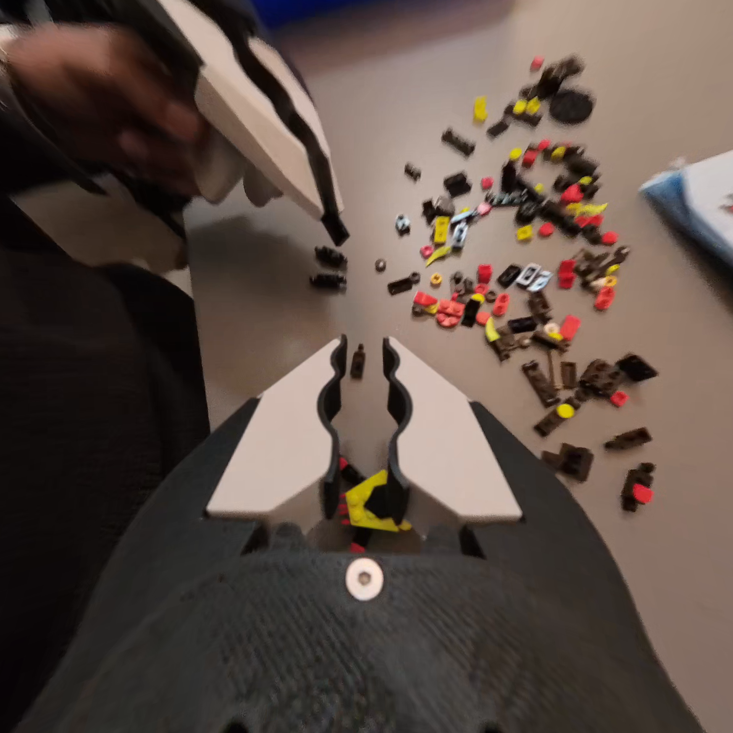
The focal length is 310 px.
the spot at [193, 477] camera range	2.8 inches.
the spot at [515, 669] camera range	1.6 inches.
the spot at [612, 259] camera range	8.1 inches.
the spot at [358, 398] camera range	7.9 inches.
the spot at [611, 281] camera range	7.8 inches.
the spot at [384, 500] camera range	6.4 inches.
the spot at [358, 398] to the spot at [515, 669] dist	6.4 inches.
